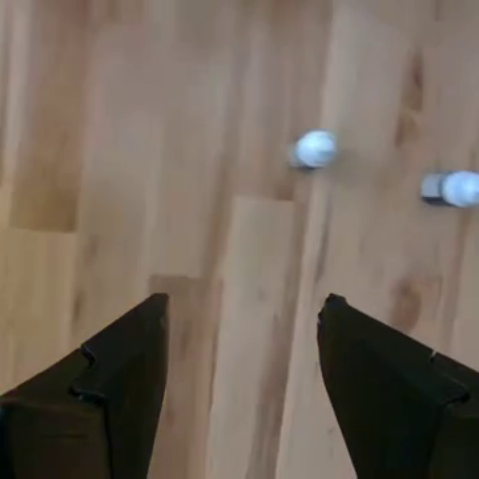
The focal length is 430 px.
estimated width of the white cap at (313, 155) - 2.2 cm
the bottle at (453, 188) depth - 21.8 cm
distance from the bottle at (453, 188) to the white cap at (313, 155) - 7.5 cm
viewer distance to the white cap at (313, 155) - 21.1 cm
